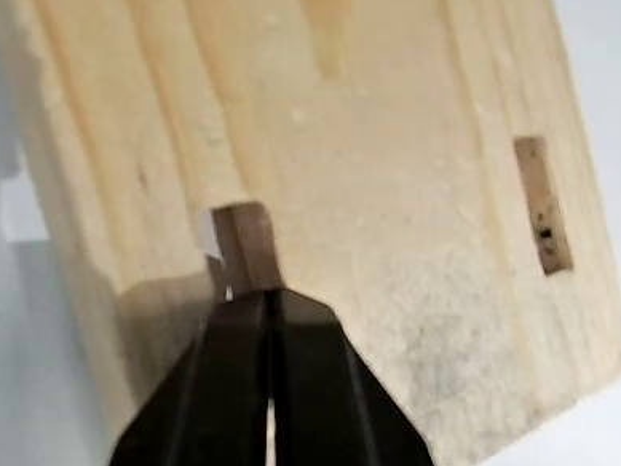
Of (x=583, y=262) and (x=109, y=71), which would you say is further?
(x=583, y=262)

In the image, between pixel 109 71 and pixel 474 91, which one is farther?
pixel 474 91

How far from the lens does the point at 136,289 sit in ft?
0.294

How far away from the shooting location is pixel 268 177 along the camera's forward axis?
10.6cm

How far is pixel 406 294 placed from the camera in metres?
0.120

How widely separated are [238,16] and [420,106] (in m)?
0.051

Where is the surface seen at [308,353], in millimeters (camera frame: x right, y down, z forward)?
(0, 18, 73)

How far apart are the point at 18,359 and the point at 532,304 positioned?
0.436 ft

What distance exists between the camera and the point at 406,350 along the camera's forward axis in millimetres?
118

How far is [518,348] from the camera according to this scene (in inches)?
5.45

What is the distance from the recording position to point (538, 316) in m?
0.145

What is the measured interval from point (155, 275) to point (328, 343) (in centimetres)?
3.8

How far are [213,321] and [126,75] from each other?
5.1cm

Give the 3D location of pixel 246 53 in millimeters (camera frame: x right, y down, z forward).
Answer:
(-14, -38, 109)

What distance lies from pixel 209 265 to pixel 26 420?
4.9 centimetres

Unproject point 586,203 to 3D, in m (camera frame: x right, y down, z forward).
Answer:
(0.088, -0.008, 0.169)

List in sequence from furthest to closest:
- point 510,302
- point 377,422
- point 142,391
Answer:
point 510,302 → point 142,391 → point 377,422

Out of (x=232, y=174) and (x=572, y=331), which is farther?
(x=572, y=331)

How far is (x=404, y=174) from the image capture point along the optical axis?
0.126 m

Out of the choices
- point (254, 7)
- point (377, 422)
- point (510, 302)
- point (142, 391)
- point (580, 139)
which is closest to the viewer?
point (377, 422)

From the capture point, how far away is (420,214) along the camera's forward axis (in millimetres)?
127

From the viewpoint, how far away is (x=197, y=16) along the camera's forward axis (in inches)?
4.11

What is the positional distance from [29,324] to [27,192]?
0.028 m
